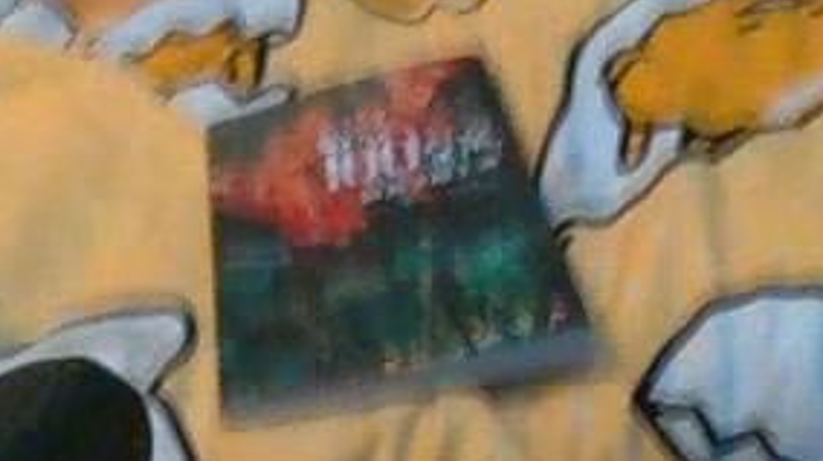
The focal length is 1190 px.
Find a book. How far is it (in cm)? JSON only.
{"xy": [386, 233], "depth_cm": 48.9}
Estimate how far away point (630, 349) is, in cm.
43.8
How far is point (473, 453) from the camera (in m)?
0.42
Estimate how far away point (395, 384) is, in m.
0.43
